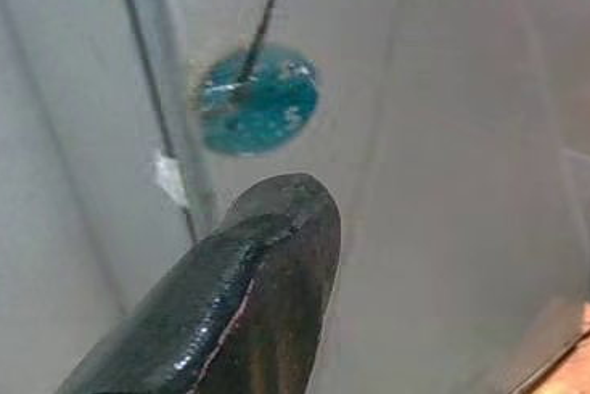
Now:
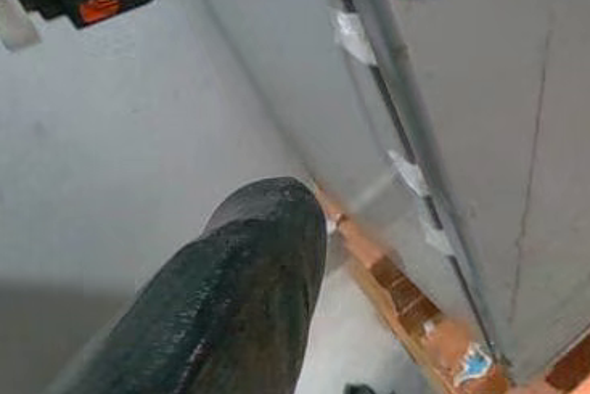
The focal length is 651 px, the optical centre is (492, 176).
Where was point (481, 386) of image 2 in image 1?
out of view
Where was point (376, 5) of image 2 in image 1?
[193, 156]
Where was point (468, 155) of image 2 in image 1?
hidden
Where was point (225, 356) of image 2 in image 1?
on the gripper
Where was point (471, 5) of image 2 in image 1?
[283, 169]
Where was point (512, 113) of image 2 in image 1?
hidden
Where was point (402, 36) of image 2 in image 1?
[213, 185]
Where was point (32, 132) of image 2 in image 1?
out of view
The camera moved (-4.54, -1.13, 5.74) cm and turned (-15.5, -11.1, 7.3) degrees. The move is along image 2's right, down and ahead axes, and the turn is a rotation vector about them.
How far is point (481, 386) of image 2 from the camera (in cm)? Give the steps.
Same point in image 1: out of view, so can't triangulate
Depth ≈ 70.0 cm
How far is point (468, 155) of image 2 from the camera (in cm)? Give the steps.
Same point in image 1: hidden, so can't triangulate
Depth ≈ 40.8 cm
